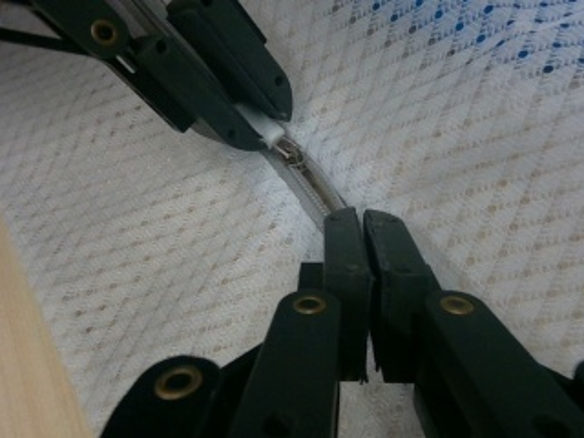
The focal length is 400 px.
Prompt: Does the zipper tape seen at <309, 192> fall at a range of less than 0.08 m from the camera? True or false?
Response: false

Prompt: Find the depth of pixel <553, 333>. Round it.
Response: 0.09 m

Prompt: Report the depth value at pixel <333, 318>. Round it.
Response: 0.06 m

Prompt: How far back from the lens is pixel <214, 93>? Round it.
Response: 0.10 m

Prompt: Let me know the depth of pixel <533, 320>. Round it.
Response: 0.09 m

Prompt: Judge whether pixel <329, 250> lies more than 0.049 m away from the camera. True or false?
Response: true

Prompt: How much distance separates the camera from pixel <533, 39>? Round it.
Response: 0.11 m

